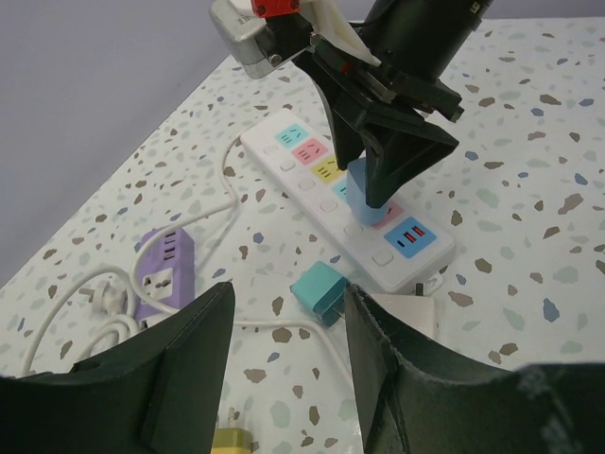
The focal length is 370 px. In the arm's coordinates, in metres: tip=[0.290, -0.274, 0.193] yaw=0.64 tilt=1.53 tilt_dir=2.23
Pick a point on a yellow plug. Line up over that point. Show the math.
Yellow plug: at (232, 440)
Spot straight below the gripper: (360, 403)
Error right in the image: about -0.093 m
Error up in the image: about -0.026 m
Image right, in the arm's axes = (cos(yaw), sin(yaw)) = (cos(0.64), sin(0.64)) = (0.802, 0.597)
Image up, in the arm's axes = (-sin(yaw), cos(yaw)) = (-0.597, 0.802)
Move = error right * image right + error up * image up = -0.093 * (0.802, 0.597) + (-0.026) * (-0.597, 0.802) = (-0.059, -0.076) m
Target = tip + move = (0.290, -0.274) + (-0.059, -0.076) = (0.231, -0.350) m
Distance to move = sqrt((-0.059)^2 + (-0.076)^2) = 0.096 m
Lined up before the move (within 0.02 m)? 0.096 >= 0.02, so no
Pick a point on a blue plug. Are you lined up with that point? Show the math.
Blue plug: at (318, 290)
Spot straight below the gripper: (360, 403)
Error right in the image: about -0.026 m
Error up in the image: about 0.088 m
Image right, in the arm's axes = (cos(yaw), sin(yaw)) = (cos(0.64), sin(0.64)) = (0.802, 0.597)
Image up, in the arm's axes = (-sin(yaw), cos(yaw)) = (-0.597, 0.802)
Move = error right * image right + error up * image up = -0.026 * (0.802, 0.597) + 0.088 * (-0.597, 0.802) = (-0.073, 0.055) m
Target = tip + move = (0.290, -0.274) + (-0.073, 0.055) = (0.217, -0.219) m
Distance to move = sqrt((-0.073)^2 + 0.055^2) = 0.091 m
Lined up (within 0.02 m)? 0.091 >= 0.02, so no
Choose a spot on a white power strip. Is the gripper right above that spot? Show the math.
White power strip: at (402, 250)
Spot straight below the gripper: (360, 403)
Error right in the image: about 0.052 m
Error up in the image: about 0.115 m
Image right, in the arm's axes = (cos(yaw), sin(yaw)) = (cos(0.64), sin(0.64)) = (0.802, 0.597)
Image up, in the arm's axes = (-sin(yaw), cos(yaw)) = (-0.597, 0.802)
Move = error right * image right + error up * image up = 0.052 * (0.802, 0.597) + 0.115 * (-0.597, 0.802) = (-0.027, 0.123) m
Target = tip + move = (0.290, -0.274) + (-0.027, 0.123) = (0.263, -0.151) m
Distance to move = sqrt((-0.027)^2 + 0.123^2) = 0.126 m
Lined up (within 0.02 m)? 0.126 >= 0.02, so no
